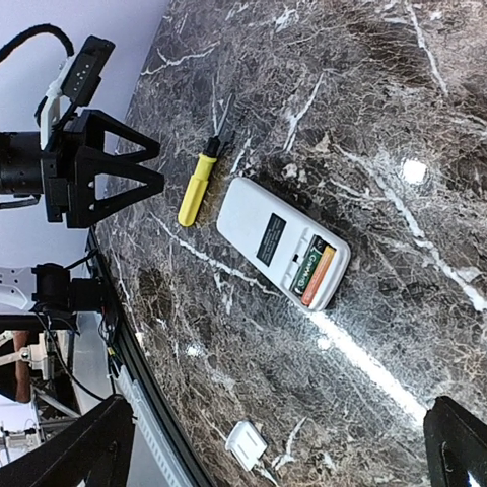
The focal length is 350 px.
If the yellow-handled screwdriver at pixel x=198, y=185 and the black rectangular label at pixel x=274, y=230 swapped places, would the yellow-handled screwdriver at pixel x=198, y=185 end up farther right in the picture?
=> yes
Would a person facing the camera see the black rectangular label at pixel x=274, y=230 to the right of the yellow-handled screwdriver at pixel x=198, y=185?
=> no
